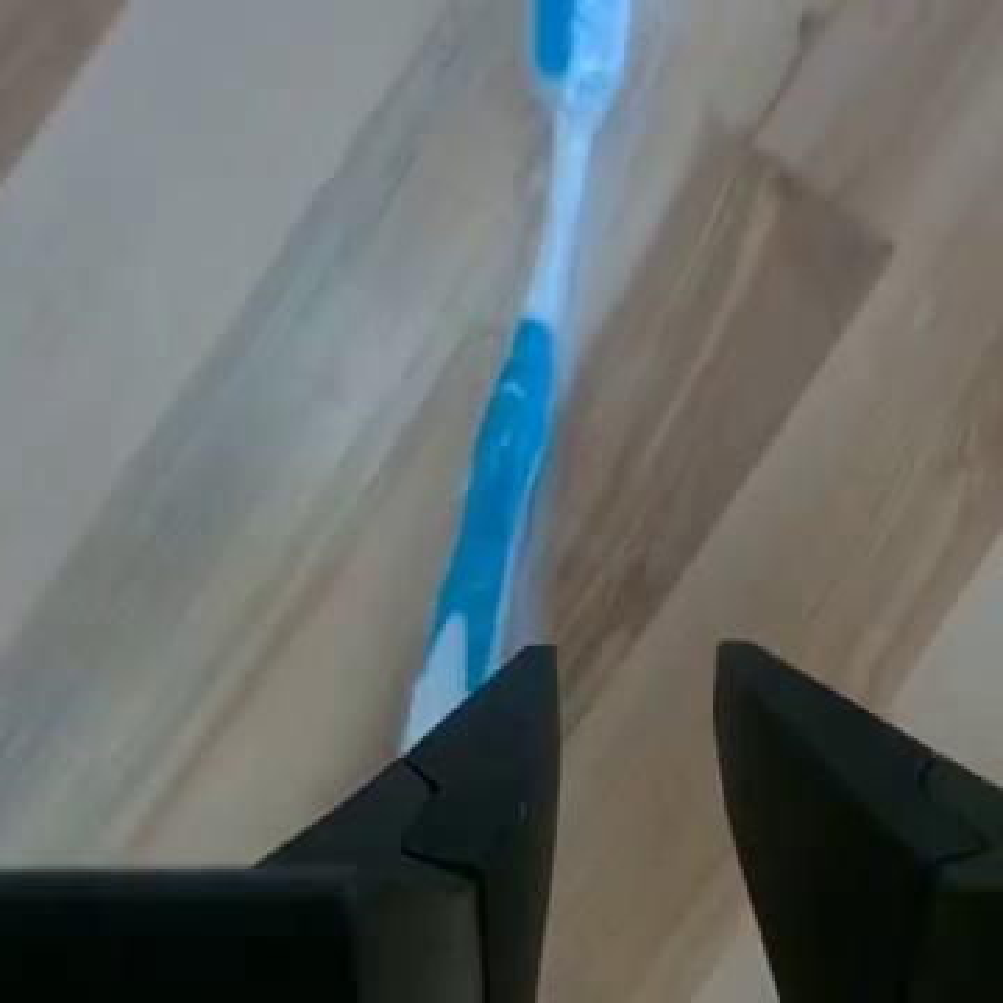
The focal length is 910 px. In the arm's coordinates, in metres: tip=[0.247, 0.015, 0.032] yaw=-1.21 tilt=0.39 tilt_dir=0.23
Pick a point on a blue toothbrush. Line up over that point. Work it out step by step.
Blue toothbrush: at (497, 502)
Going straight down, the gripper lands at: (609, 632)
Error right in the image ≈ -0.018 m
Error up in the image ≈ 0.022 m
Image right, in the arm's axes = (cos(yaw), sin(yaw)) = (cos(-1.21), sin(-1.21)) = (0.353, -0.936)
Image up, in the arm's axes = (-sin(yaw), cos(yaw)) = (0.936, 0.353)
Move = error right × image right + error up × image up = -0.018 × (0.353, -0.936) + 0.022 × (0.936, 0.353) = (0.014, 0.025) m
New position = tip + move = (0.247, 0.015) + (0.014, 0.025) = (0.261, 0.040) m
Length of the move = √(0.014² + 0.025²) = 0.029 m
Lined up before the move (within 0.02 m)? 0.029 ≥ 0.02, so no
